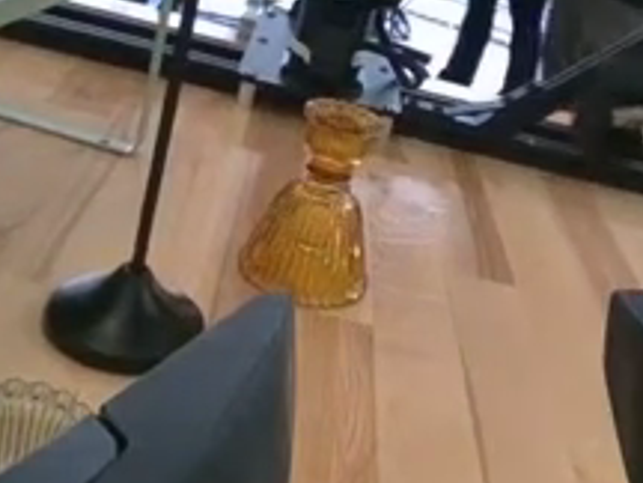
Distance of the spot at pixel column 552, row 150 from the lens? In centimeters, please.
80.5 centimeters
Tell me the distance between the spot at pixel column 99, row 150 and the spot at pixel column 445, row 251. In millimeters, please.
234 millimeters
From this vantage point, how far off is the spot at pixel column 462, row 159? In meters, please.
0.788 meters
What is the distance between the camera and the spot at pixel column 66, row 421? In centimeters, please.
24.3 centimeters
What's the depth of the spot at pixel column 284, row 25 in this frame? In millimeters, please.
762 millimeters
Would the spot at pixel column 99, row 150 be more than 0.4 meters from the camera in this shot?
Yes
